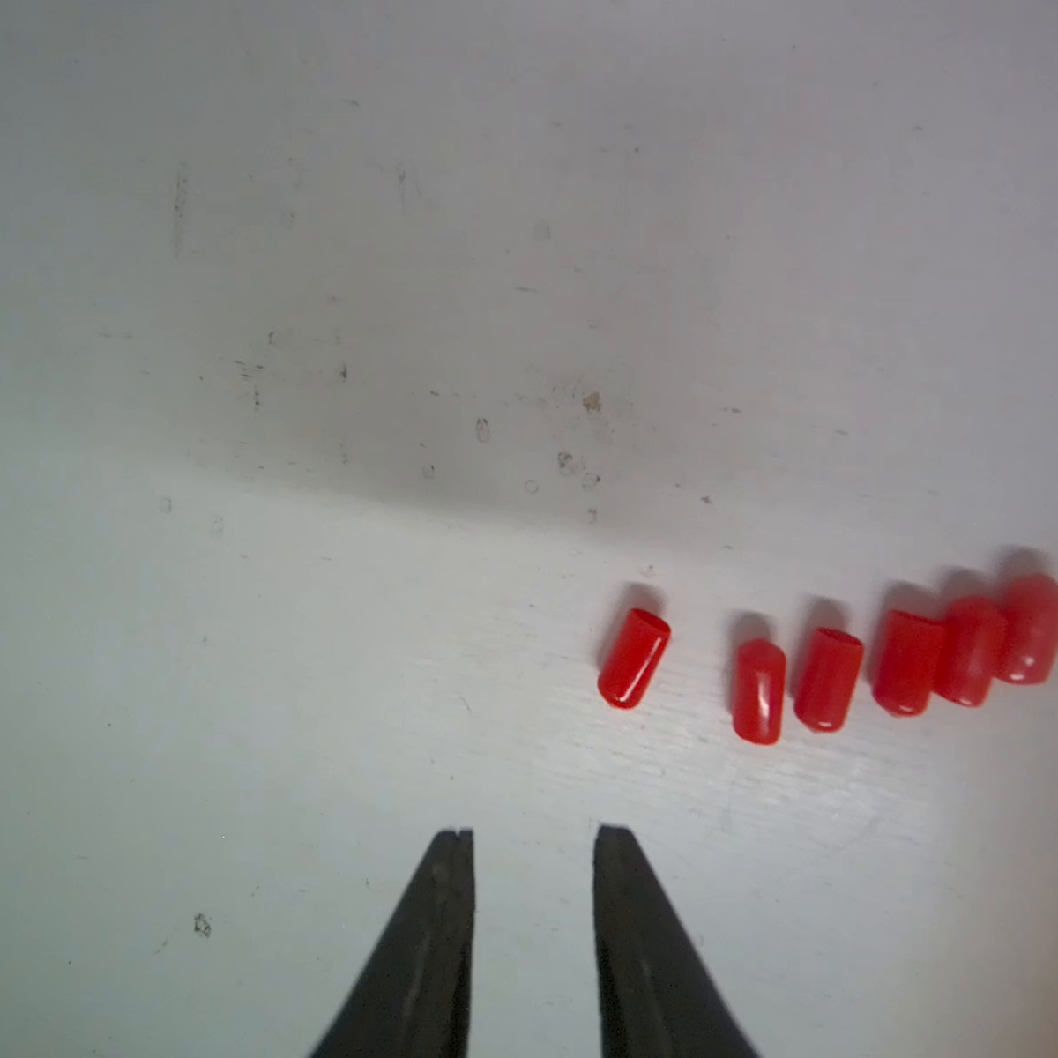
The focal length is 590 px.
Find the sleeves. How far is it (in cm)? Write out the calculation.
Location: (830, 676)
Edges: (814, 731), (841, 631)
Size in pixels = √((841 − 814)² + (731 − 631)²) = 104 px
Physical size ≈ 2.4 cm
Distance = focal length × physical size / size in pixels = 590 × 2.4 / 104 = 13.6 cm
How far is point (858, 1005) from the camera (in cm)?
17.0
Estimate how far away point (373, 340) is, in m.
0.145
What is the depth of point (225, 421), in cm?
15.3
